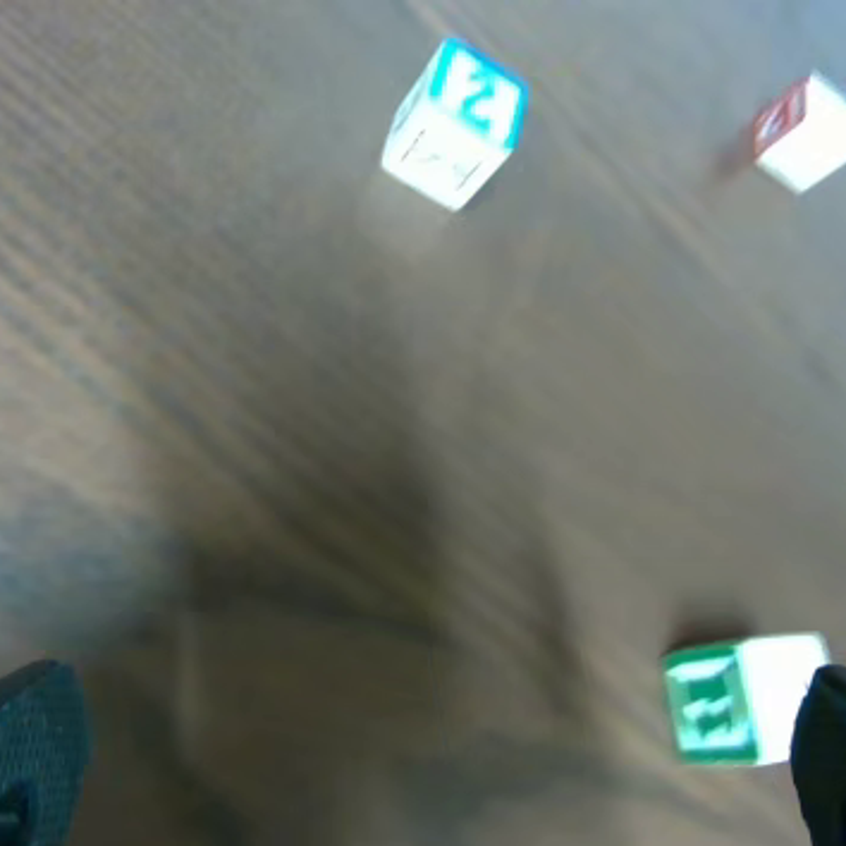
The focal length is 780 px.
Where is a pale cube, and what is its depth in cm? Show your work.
Pixel: (457, 123)
Edge pixels: (416, 188), (498, 65)
Apparent size = sqrt((498 - 416)**2 + (188 - 65)**2) = 148 px
Actual size ~ 4.3 cm
Depth = focal length * actual size / apparent size = 780 * 4.3 / 148 = 22.7 cm
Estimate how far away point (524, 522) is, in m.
0.217
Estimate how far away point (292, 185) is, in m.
0.216
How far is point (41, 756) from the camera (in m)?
0.087
